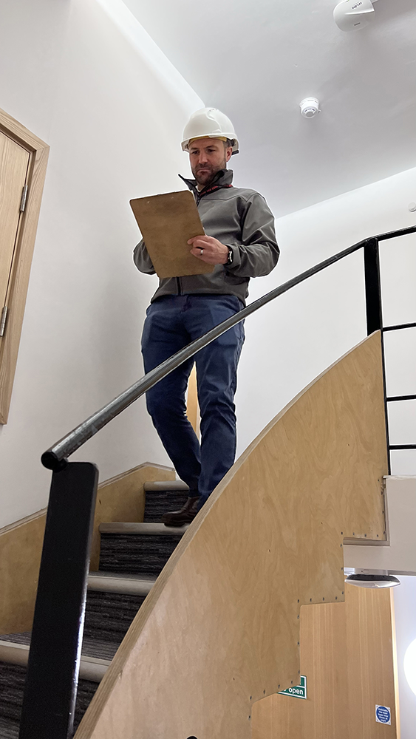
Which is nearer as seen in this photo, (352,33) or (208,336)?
(208,336)

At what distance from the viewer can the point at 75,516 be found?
2.42 feet

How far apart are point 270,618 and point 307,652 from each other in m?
3.47

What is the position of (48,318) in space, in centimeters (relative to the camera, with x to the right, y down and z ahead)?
(-58, -18, 202)

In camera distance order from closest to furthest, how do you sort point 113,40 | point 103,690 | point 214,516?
point 103,690
point 214,516
point 113,40

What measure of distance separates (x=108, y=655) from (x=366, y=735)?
138 inches

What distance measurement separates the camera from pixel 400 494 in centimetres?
185

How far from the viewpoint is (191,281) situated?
76.8 inches

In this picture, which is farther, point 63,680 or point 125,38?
point 125,38

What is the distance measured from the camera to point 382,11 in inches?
106

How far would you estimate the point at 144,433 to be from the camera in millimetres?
2473

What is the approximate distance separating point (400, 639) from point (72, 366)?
11.2ft

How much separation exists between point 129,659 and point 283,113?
320 cm

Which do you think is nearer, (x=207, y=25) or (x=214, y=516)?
(x=214, y=516)

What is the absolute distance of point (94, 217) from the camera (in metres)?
2.30

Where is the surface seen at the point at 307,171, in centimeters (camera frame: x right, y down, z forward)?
(69, -137, 383)

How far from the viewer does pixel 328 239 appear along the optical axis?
405cm

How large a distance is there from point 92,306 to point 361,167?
2.42 meters

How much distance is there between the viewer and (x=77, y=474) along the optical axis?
75 centimetres

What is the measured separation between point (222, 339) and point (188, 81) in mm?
2019

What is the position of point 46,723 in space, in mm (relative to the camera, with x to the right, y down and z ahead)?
(-200, 438, 686)

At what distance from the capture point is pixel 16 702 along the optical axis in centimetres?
133

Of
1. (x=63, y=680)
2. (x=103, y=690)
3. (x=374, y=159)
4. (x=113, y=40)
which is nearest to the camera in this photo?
(x=63, y=680)
